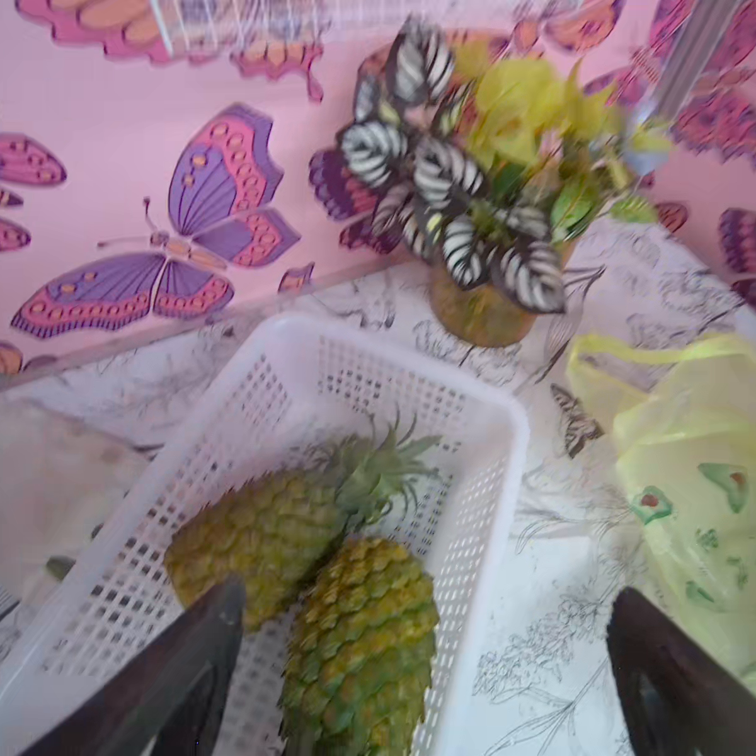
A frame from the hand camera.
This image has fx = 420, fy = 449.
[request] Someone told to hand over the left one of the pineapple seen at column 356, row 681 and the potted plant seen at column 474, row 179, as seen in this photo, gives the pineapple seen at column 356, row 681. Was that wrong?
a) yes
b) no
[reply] b
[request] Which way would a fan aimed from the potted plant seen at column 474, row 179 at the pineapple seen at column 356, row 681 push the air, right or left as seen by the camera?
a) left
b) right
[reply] a
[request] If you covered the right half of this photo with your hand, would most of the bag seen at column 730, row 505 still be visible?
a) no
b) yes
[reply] a
